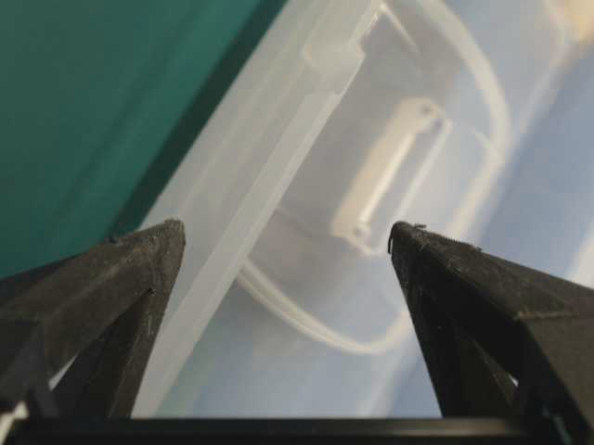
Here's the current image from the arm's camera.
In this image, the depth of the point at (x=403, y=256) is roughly 159 millimetres.
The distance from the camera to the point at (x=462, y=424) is 84 millimetres.
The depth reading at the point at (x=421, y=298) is 146 millimetres.
